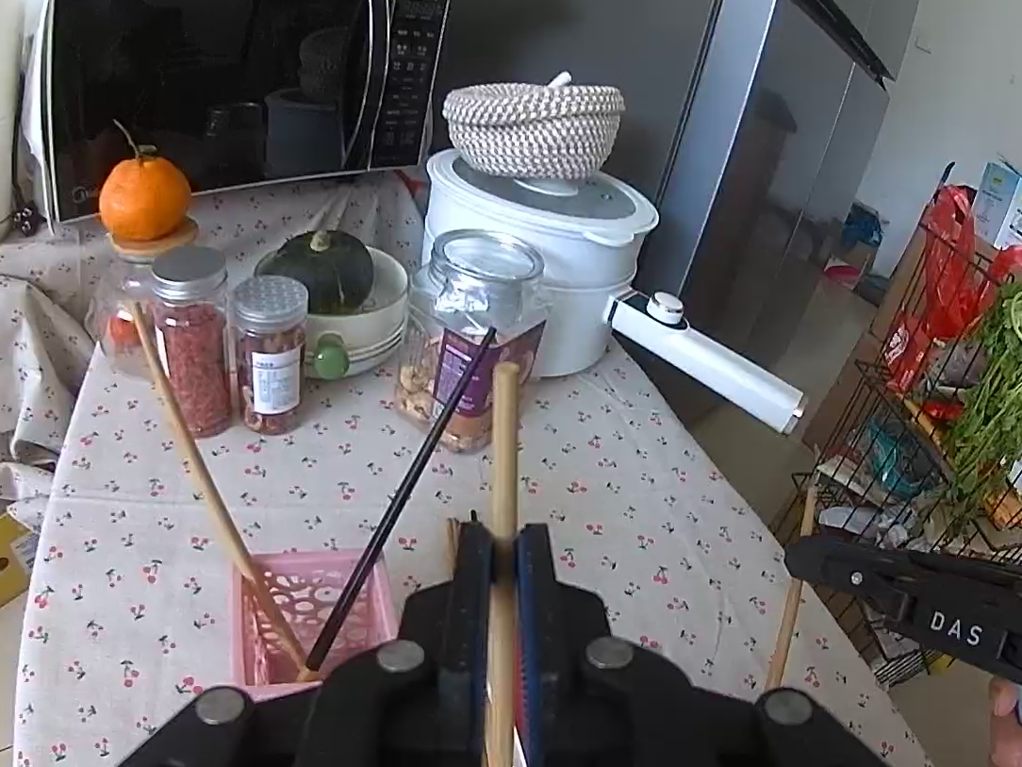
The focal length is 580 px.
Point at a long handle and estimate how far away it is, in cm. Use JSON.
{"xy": [236, 550], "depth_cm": 23.7}
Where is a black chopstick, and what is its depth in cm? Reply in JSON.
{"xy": [320, 652], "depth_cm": 26.2}
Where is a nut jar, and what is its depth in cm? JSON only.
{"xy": [477, 281], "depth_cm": 40.8}
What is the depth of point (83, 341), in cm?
50.6
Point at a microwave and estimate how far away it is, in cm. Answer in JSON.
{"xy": [252, 69], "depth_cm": 47.4}
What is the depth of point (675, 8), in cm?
54.9
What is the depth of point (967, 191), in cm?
44.0
